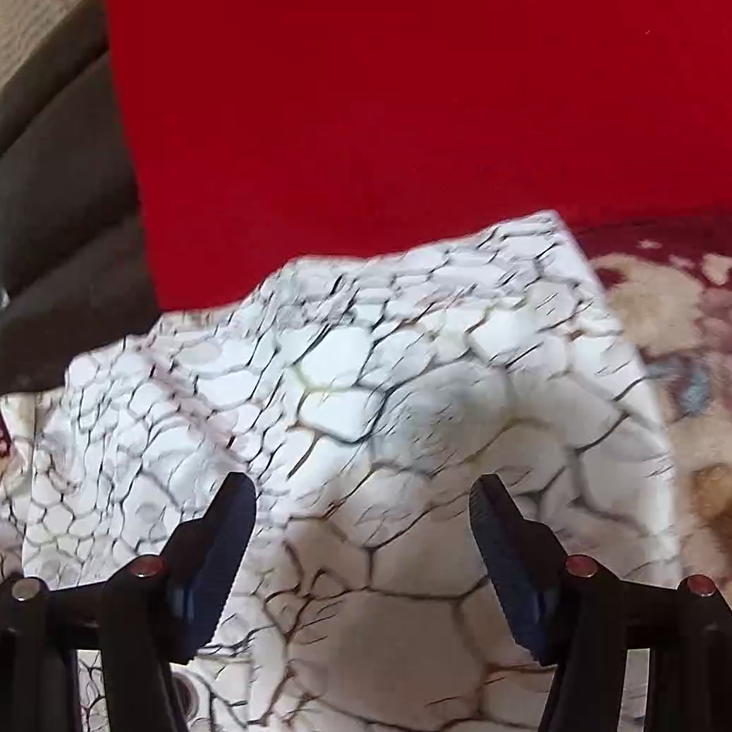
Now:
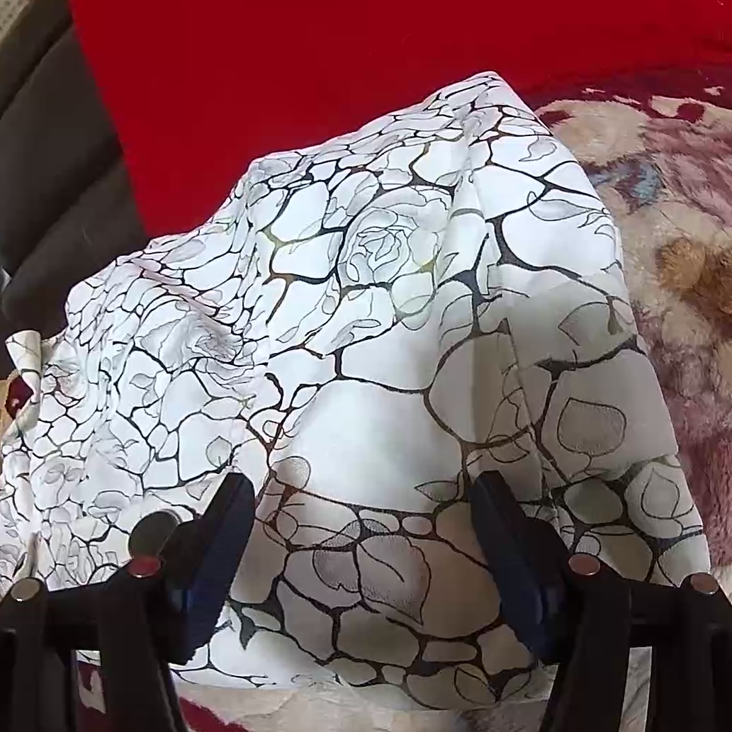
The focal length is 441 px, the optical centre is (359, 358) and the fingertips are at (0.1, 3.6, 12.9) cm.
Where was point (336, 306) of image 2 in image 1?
[364, 478]
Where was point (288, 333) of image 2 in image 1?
[310, 496]
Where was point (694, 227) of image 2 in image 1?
out of view
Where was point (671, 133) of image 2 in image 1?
[722, 315]
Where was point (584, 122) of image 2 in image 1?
[641, 297]
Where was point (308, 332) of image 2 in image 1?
[332, 502]
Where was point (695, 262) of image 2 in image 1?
[726, 490]
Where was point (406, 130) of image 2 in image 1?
[462, 282]
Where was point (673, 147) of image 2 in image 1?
[725, 342]
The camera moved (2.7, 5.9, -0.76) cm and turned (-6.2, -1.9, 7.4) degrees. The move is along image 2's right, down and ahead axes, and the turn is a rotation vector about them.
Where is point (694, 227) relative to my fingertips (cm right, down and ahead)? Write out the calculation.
In image 1: out of view, so can't triangulate
Depth by eye ~ 14.1 cm
Right of the camera ~ 14.2 cm
Down from the camera ~ -5.6 cm
From the fingertips = (right, down, depth) - fingertips = (14.2, -5.6, 14.1) - (0.1, 3.6, 12.9) = (14.1, -9.2, 1.2) cm
Between the fingers? no
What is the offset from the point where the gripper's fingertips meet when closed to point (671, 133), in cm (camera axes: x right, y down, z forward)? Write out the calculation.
In image 1: (722, 315)
Lens distortion: too large to triangulate
Depth by eye ~ 17.9 cm
Right of the camera ~ 17.8 cm
Down from the camera ~ -12.8 cm
From the fingertips = (right, down, depth) - fingertips = (17.8, -12.8, 17.9) - (0.1, 3.6, 12.9) = (17.7, -16.4, 5.0) cm
Between the fingers? no
